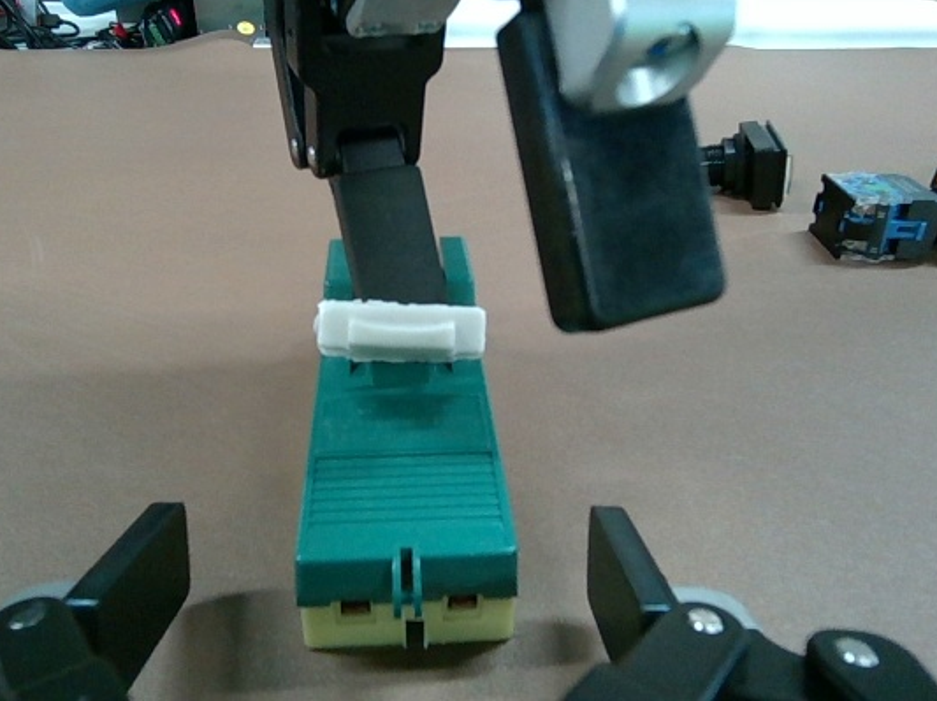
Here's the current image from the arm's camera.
Q: What does the arm have to do, in the gripper's frame, to bring its fingertips to the load switch near [398, 489]?
A: 0.4 cm to the right, 2.2 cm up, 2.0 cm back
